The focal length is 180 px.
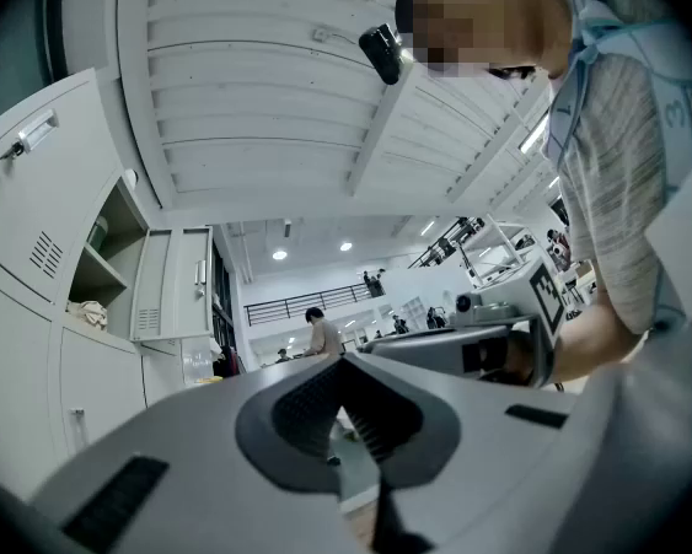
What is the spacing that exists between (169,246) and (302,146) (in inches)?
56.38

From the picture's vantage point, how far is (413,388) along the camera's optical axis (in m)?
0.07

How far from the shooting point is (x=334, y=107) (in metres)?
1.17

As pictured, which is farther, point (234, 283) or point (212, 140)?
point (234, 283)

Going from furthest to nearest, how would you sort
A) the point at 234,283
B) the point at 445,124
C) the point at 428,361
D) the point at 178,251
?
the point at 234,283
the point at 445,124
the point at 178,251
the point at 428,361

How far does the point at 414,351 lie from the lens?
97mm

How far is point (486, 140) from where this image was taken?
6.312ft

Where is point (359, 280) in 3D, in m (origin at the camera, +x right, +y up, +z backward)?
(0.413, -0.115, -5.653)

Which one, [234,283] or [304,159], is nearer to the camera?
[304,159]

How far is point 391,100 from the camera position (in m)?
1.12

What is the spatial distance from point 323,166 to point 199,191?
4.126 feet

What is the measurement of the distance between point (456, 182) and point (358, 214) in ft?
6.47

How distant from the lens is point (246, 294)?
4.71 m

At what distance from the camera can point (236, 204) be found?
58.09 inches

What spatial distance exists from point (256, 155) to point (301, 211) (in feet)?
2.26

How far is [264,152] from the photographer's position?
133.0 centimetres

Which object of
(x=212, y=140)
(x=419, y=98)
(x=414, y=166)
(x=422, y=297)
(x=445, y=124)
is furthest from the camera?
(x=422, y=297)

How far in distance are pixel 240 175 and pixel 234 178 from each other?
0.238 ft

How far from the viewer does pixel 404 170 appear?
6.833ft

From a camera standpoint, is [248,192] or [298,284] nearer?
[248,192]

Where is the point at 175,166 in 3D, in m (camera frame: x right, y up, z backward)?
(-1.454, 0.926, -1.060)

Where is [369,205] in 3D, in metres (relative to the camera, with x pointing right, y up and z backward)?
(0.287, 0.859, -2.133)

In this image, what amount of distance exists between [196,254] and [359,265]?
16.906 ft
